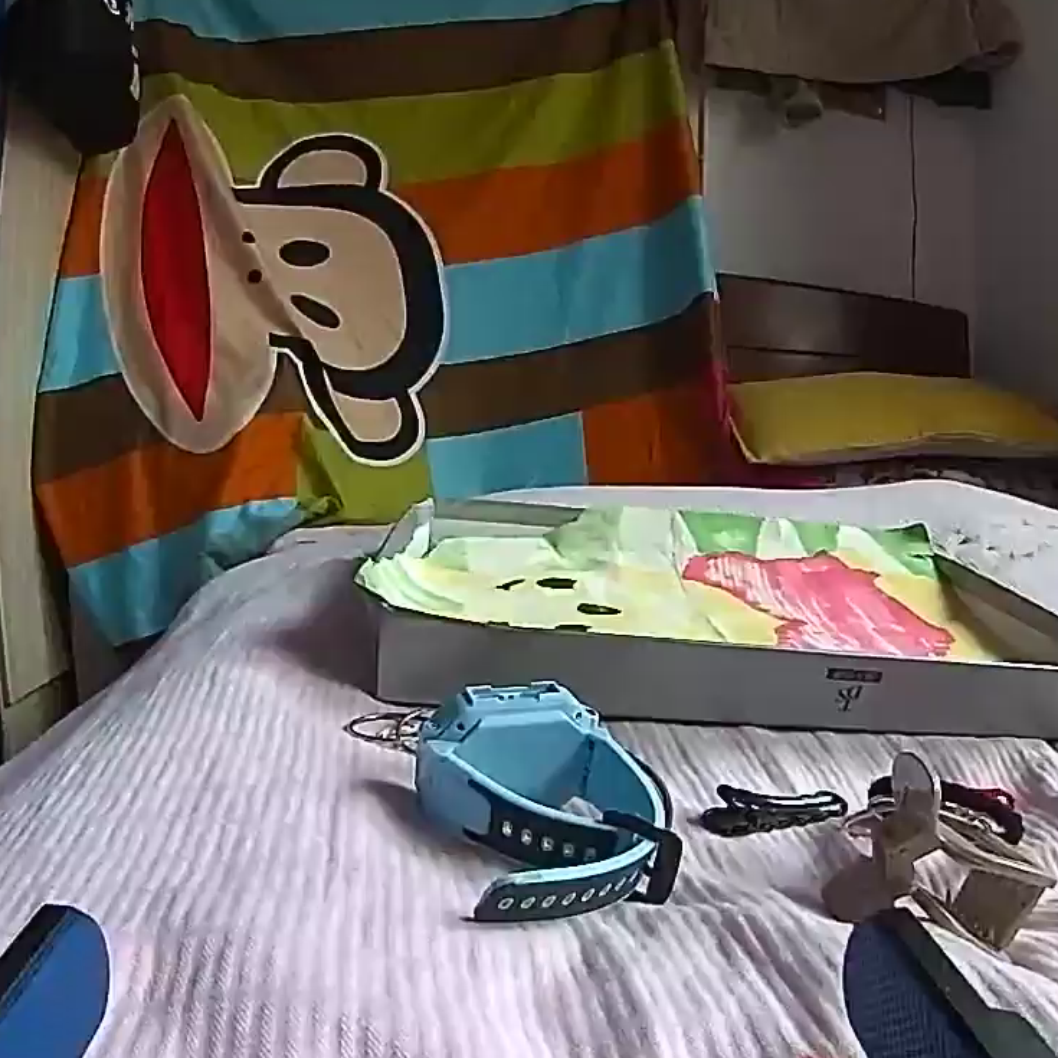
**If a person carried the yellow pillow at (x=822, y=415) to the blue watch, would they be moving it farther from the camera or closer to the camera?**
Closer.

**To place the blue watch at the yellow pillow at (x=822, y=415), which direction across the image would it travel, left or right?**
Right.

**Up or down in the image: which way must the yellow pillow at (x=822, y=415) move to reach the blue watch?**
Down.

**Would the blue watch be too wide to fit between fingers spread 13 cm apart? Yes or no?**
No.

